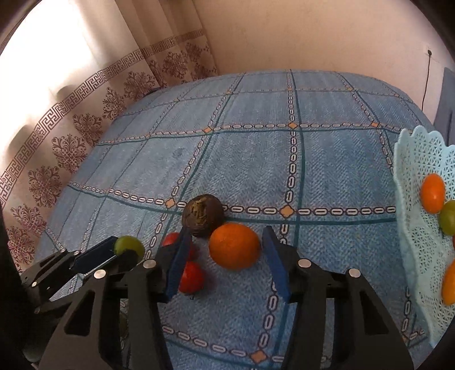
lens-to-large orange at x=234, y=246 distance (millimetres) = 111
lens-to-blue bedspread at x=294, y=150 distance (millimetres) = 187
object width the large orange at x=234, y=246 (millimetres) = 36
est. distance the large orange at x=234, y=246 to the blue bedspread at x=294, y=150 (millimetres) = 132
